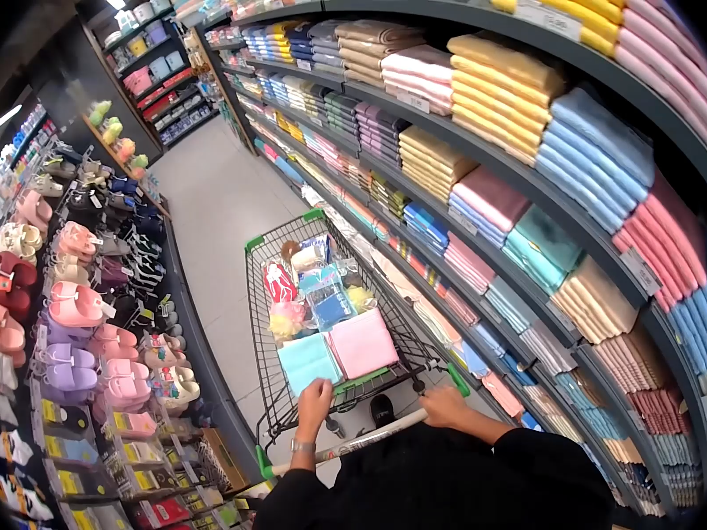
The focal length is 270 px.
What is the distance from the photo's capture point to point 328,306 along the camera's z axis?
3.069 feet

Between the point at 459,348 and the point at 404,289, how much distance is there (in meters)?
0.41

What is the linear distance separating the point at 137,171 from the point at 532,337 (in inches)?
121.17

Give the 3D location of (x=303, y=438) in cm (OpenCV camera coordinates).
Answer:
(-9.9, 34.6, 45.8)

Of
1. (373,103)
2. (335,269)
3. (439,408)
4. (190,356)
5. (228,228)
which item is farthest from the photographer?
(228,228)

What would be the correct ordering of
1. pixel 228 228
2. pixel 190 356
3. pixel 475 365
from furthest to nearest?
pixel 228 228 > pixel 190 356 > pixel 475 365

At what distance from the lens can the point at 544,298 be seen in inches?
21.73

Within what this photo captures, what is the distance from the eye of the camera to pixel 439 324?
125.4 centimetres

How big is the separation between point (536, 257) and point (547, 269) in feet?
0.13

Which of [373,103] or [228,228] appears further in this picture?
[228,228]

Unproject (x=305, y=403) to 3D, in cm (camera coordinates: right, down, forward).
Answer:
(-9.7, 28.1, 49.8)

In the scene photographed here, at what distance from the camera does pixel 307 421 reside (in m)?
0.48

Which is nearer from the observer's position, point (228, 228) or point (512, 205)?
point (512, 205)

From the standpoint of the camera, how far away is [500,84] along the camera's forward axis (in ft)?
1.12

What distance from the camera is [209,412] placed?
4.334ft

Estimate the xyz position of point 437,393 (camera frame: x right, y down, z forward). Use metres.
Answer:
(0.183, 0.278, 0.525)

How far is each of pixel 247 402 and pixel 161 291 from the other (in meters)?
1.11

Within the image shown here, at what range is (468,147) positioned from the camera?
0.50 m

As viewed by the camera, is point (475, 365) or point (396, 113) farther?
point (475, 365)

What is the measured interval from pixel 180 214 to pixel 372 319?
2.51 metres

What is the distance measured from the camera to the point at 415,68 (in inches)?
18.05

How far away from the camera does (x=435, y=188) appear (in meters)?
0.72

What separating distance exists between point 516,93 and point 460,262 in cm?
60.2
